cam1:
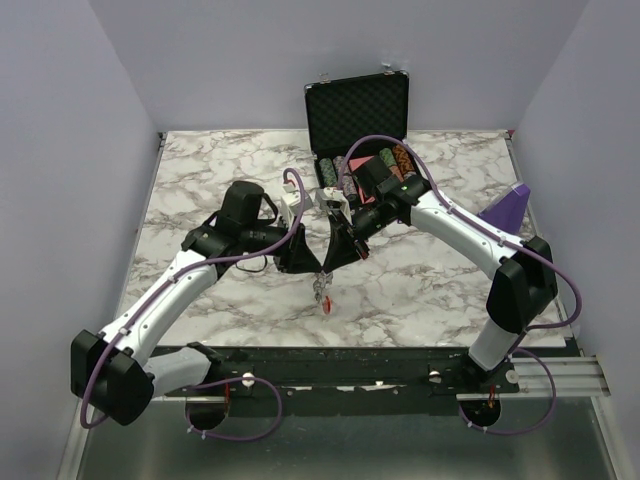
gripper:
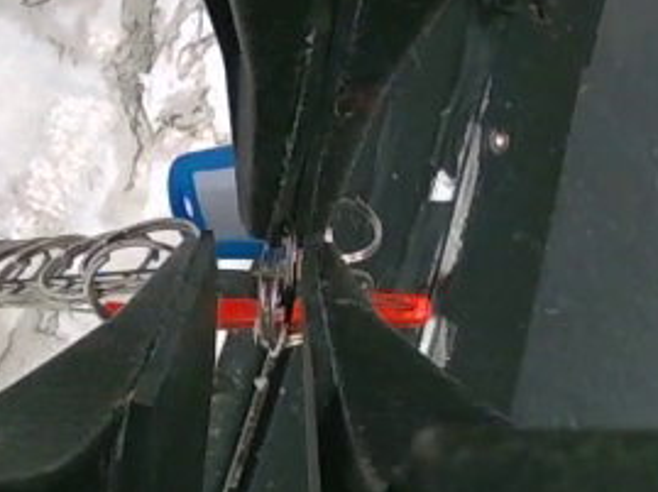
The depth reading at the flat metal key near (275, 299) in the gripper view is 0.159 metres.
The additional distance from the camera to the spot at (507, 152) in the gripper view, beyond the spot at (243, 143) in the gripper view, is 0.340 metres.
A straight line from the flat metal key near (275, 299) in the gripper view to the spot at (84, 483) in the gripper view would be 0.097 metres long.
